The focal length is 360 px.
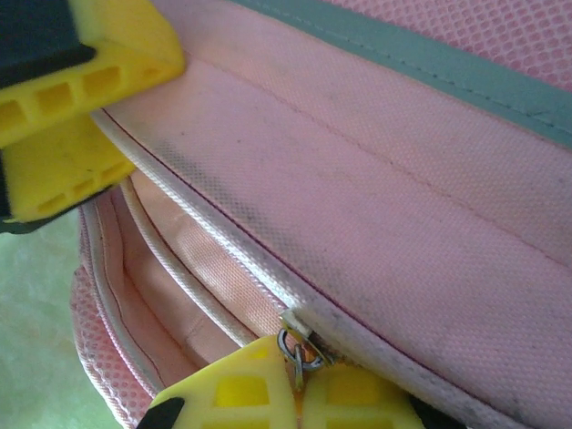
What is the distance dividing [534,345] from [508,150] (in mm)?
42

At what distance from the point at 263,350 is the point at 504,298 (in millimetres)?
52

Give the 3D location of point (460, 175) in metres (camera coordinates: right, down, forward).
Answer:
(0.039, -0.009, 0.079)

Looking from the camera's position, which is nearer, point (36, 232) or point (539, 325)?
point (539, 325)

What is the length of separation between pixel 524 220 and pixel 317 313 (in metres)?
0.049

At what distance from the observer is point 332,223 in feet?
0.249

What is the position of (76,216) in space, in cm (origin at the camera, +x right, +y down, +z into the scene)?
(-13.8, 0.1, 23.3)

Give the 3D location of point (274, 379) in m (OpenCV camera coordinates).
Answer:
(-0.002, 0.032, 0.069)

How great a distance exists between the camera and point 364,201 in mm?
78

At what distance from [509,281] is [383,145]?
3.9cm

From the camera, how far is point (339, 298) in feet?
0.224

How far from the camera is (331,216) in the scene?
77mm

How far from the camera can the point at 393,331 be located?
0.210 ft

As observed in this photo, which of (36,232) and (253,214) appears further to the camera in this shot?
(36,232)

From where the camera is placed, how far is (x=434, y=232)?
74 mm

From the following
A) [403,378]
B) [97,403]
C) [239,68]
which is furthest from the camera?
[97,403]

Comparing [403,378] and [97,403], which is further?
[97,403]

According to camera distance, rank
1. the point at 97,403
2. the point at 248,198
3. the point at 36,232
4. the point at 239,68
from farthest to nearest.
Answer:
1. the point at 36,232
2. the point at 97,403
3. the point at 239,68
4. the point at 248,198

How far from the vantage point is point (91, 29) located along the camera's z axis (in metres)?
0.068

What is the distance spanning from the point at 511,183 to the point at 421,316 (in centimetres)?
3.7

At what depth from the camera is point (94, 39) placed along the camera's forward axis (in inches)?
2.68

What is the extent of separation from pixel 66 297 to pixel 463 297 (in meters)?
0.238

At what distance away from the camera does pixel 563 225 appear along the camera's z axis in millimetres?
73
